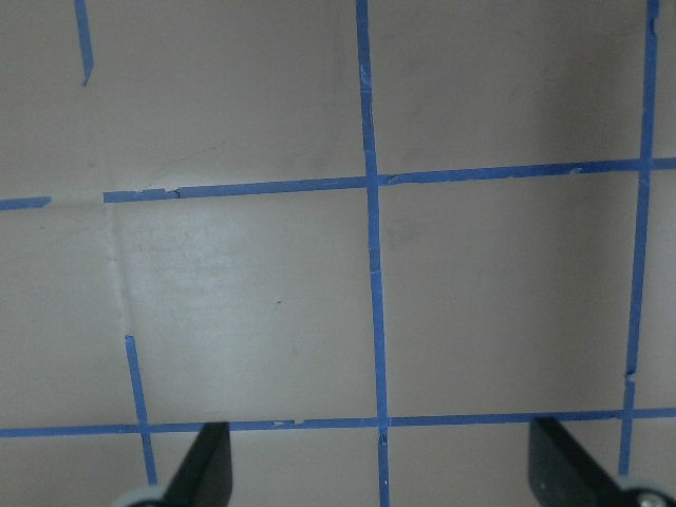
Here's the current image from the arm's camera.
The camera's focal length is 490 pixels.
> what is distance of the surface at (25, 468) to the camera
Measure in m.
0.525
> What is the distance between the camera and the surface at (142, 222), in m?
0.462
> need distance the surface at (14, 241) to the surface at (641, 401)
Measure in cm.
62.6
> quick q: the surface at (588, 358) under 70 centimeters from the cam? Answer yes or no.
yes
